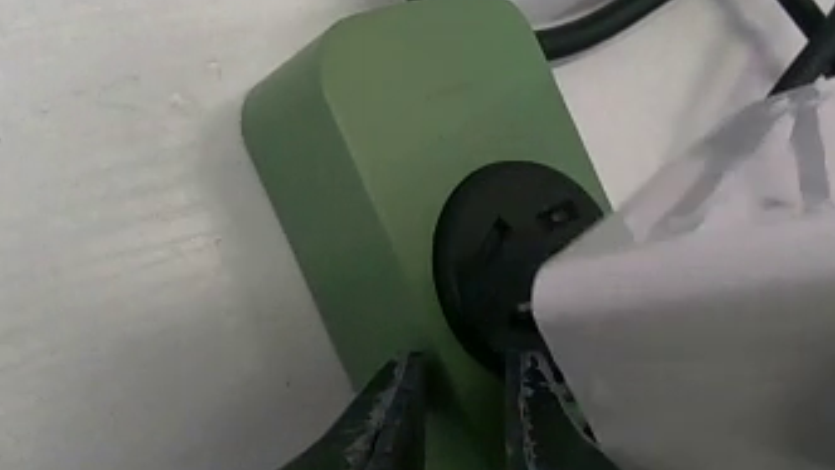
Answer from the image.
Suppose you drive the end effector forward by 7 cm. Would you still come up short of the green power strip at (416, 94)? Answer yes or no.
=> no
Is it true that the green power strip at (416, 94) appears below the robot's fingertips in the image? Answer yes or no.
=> no
